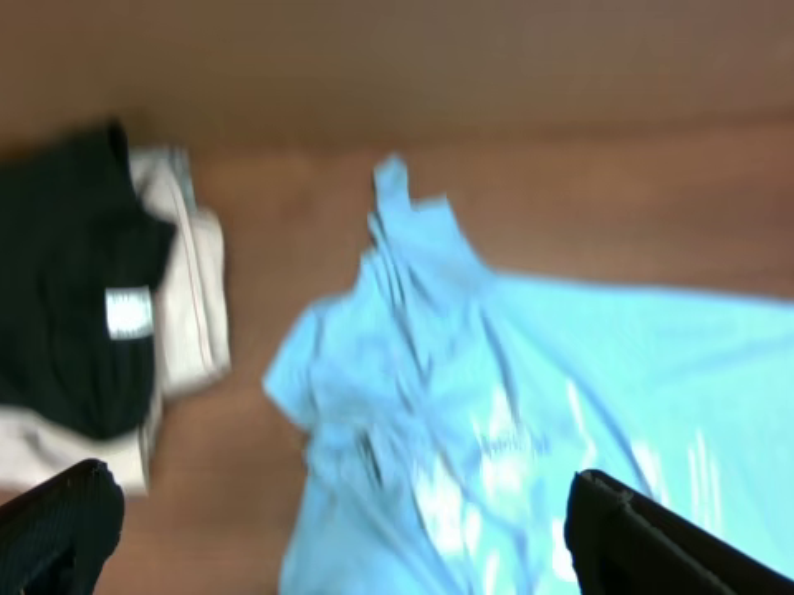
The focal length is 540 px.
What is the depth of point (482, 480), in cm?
46.1
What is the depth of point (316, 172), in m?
0.561
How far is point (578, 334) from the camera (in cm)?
49.3
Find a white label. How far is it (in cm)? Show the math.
Location: (129, 303)
Edges: (129, 288), (129, 337)
Size in the image = 337 − 288 = 49 px
True size ≈ 3.7 cm
Depth = focal length × true size / size in the image = 540 × 3.7 / 49 = 40.8 cm
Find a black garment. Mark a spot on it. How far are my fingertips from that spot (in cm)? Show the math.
Where the fingertips would meet: at (335, 489), depth ≈ 9.5 cm
Black garment: at (52, 238), depth ≈ 40.3 cm
Forward = object depth − fingertip depth = 40.3 − 9.5 = 30.8 cm
Right of the fingertips ≈ -21.7 cm
Down from the fingertips ≈ -7.9 cm
Distance = √(forward² + right² + down²) = √(30.8² + (-21.7)² + (-7.9)²) = 38.5 cm
